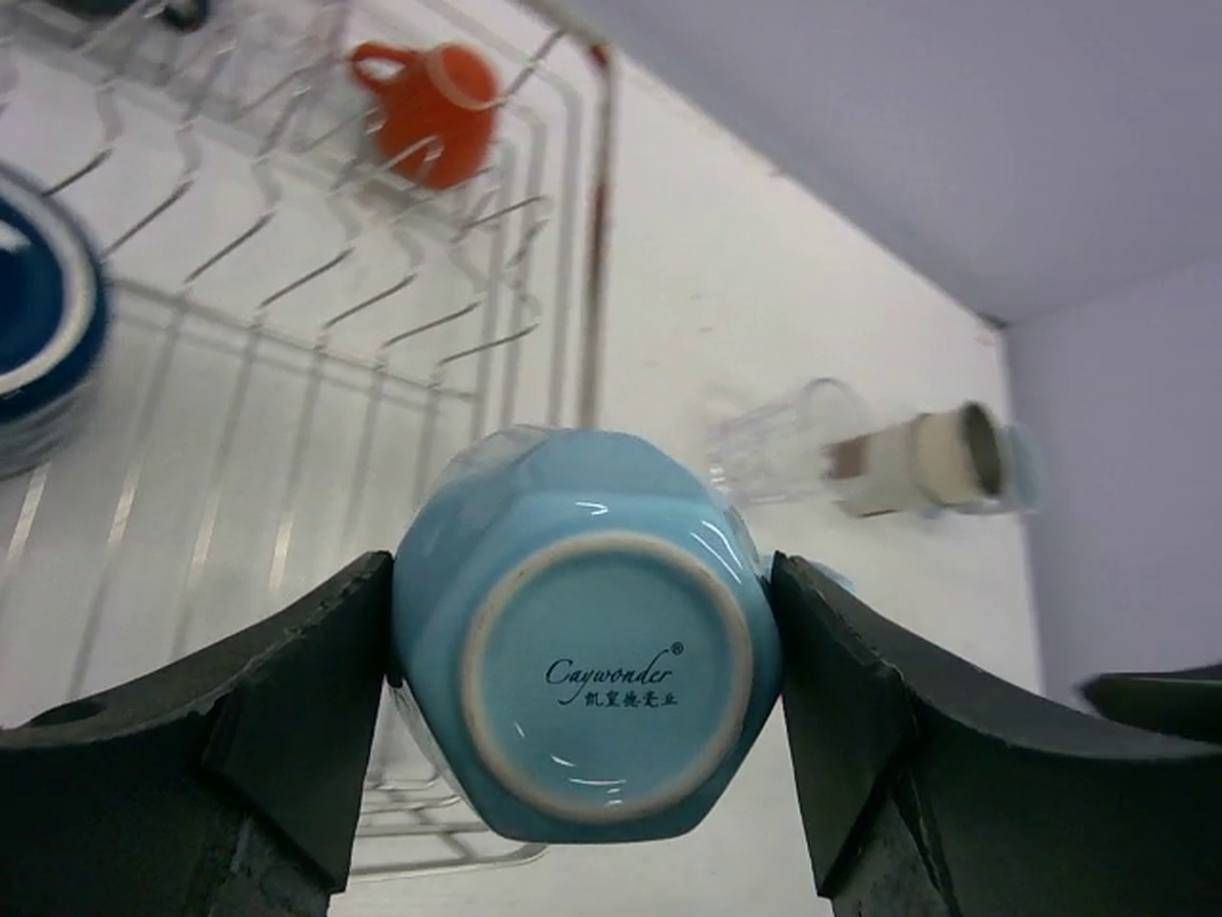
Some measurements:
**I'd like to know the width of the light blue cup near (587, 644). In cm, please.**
~6.3 centimeters

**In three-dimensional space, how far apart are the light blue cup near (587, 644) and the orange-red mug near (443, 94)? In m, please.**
~0.334 meters

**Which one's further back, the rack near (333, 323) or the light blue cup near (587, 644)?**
The rack

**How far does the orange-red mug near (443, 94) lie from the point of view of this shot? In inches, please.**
~14.3 inches

